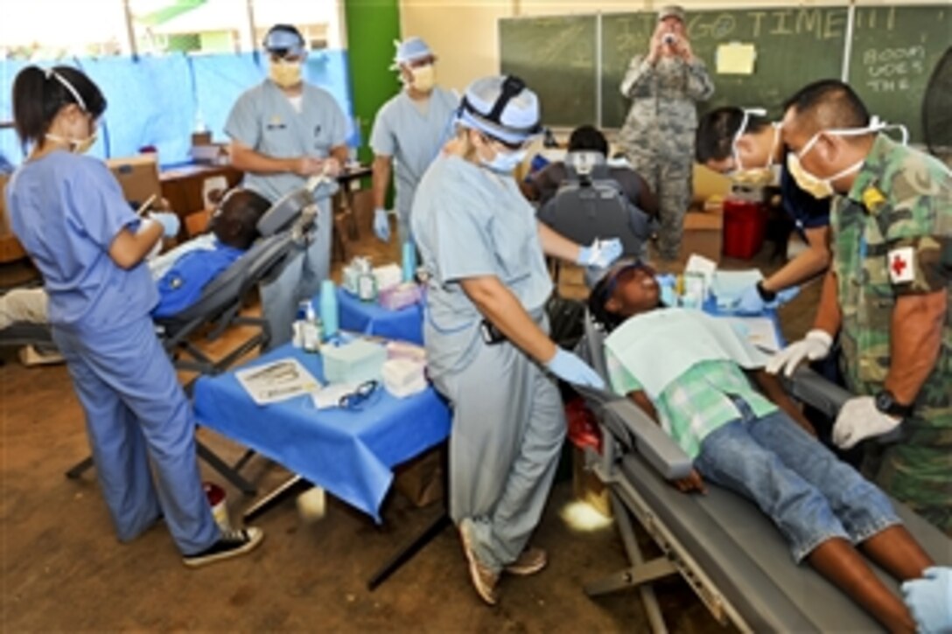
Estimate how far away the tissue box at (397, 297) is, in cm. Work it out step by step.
Edges: (379, 302), (420, 289)
Actual span ≈ 15.2 cm
Apparent span = √((420 - 379)² + (302 - 289)²) = 43 px
Focal length ≈ 770 px
Distance = focal length × actual span / apparent span = 770 × 15.2 / 43 = 272.2 cm
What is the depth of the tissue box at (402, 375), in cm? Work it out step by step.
Edges: (382, 380), (427, 380)
Actual span ≈ 11.8 cm
Apparent span = 427 - 382 = 45 px
Distance = focal length × actual span / apparent span = 770 × 11.8 / 45 = 201.9 cm
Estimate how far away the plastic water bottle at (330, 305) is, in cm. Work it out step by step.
Edges: (326, 279), (329, 338)
Actual span ≈ 18.5 cm
Apparent span = √((329 - 326)² + (338 - 279)²) = 59 px
Distance = focal length × actual span / apparent span = 770 × 18.5 / 59 = 241.4 cm
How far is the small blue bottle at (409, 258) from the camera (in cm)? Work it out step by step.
Edges: (408, 240), (408, 282)
Actual span ≈ 15.5 cm
Apparent span = 282 - 240 = 42 px
Distance = focal length × actual span / apparent span = 770 × 15.5 / 42 = 284.2 cm
